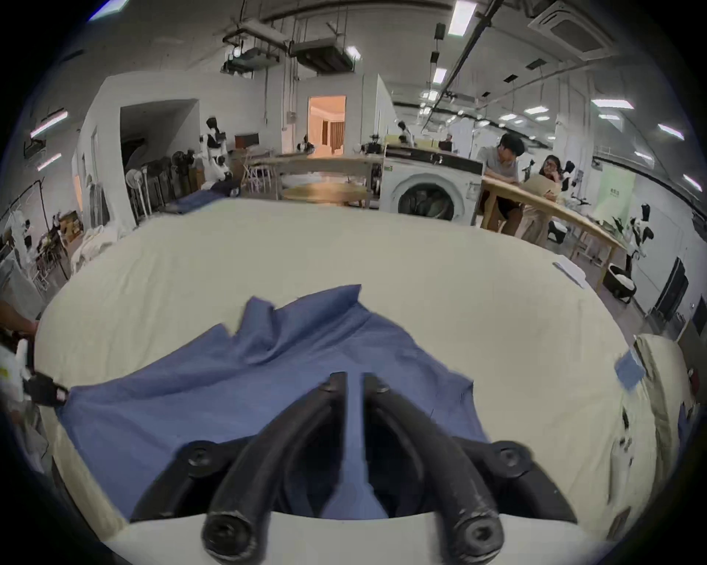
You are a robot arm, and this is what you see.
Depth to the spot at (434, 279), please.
15.9 in
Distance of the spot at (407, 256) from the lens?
18.7 in
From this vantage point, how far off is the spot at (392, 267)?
17.0 in
